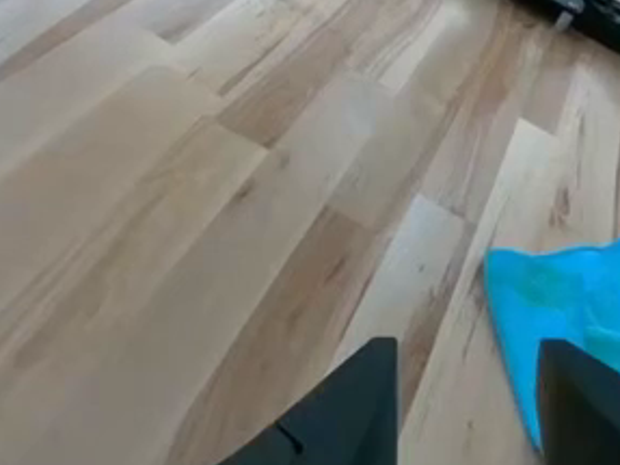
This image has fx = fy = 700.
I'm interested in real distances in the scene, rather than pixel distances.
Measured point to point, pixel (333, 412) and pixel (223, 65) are 412 millimetres apart.
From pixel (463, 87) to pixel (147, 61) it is 236 millimetres.
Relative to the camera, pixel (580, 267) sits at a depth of 415 millimetres.
